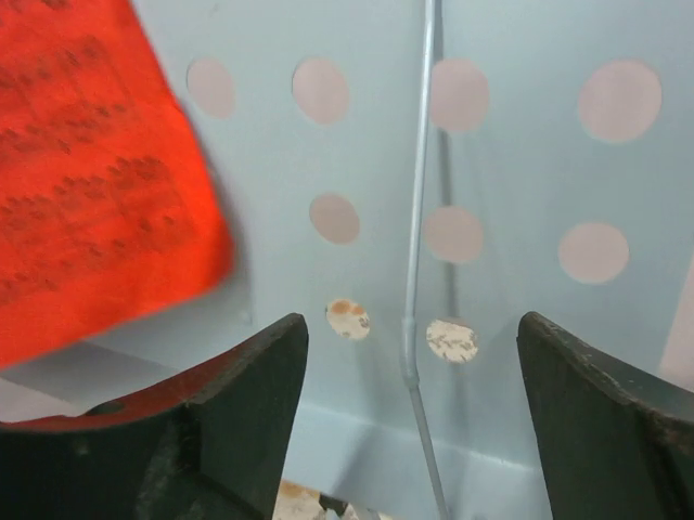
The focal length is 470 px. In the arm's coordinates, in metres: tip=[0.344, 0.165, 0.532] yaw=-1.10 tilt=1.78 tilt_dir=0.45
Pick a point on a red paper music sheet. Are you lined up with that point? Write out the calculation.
Red paper music sheet: at (92, 243)
Going straight down, the gripper lands at: (439, 448)
Gap right in the picture ≈ -0.120 m
Gap up in the picture ≈ 0.038 m
Picture right, in the arm's axes = (cos(yaw), sin(yaw)) = (cos(-1.10), sin(-1.10)) = (0.454, -0.891)
Picture up, in the arm's axes = (-sin(yaw), cos(yaw)) = (0.891, 0.454)
Move = gap right × picture right + gap up × picture up = -0.120 × (0.454, -0.891) + 0.038 × (0.891, 0.454) = (-0.021, 0.124) m
Goal = tip + move = (0.344, 0.165) + (-0.021, 0.124) = (0.323, 0.289) m
Distance to move = √((-0.021)² + 0.124²) = 0.126 m
Lined up (within 0.02 m)? 0.126 ≥ 0.02, so no
